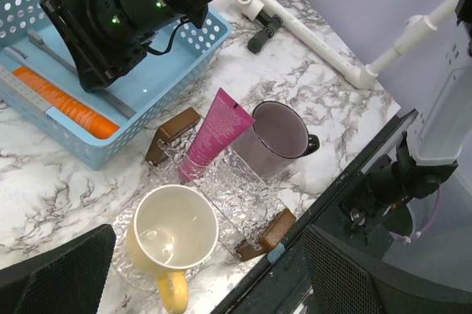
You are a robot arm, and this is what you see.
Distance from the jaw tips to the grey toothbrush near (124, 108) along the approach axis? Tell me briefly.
Estimated 0.28 metres.
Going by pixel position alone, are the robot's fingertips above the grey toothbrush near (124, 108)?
No.
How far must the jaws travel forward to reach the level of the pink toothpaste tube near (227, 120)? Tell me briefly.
0.17 metres ahead.
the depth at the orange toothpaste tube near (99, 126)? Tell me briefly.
Depth: 0.38 metres.
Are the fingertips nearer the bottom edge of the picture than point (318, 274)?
No.
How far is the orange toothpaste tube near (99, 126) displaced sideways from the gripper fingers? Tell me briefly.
Approximately 0.14 metres to the left.
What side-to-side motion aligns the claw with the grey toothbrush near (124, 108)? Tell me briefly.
Something like 0.13 metres to the left.
